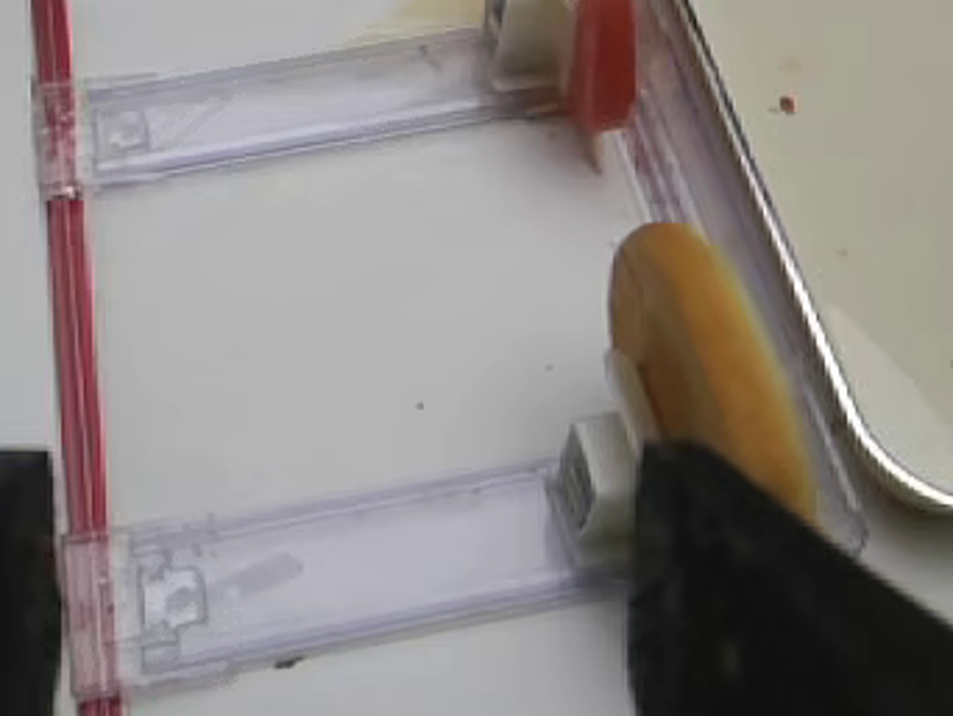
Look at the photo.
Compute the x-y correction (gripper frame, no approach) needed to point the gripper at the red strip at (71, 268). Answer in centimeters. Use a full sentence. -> It's 7.3 centimetres to the left and 7.9 centimetres down in the gripper's frame.
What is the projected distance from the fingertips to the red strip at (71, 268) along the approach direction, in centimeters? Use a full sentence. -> The approach-axis offset between the TCP and the red strip at (71, 268) is 24.5 centimetres.
